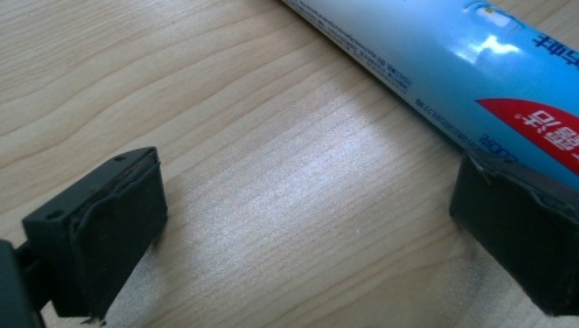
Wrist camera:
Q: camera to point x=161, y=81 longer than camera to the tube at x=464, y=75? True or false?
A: True.
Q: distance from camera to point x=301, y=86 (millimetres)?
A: Roughly 119 mm.
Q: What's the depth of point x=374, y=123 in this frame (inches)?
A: Roughly 4.5 in.
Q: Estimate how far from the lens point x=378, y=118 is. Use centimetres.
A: Roughly 11.5 cm.
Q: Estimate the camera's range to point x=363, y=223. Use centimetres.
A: Roughly 9.9 cm.
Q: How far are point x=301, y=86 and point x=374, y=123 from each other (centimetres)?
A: Roughly 3.3 cm.
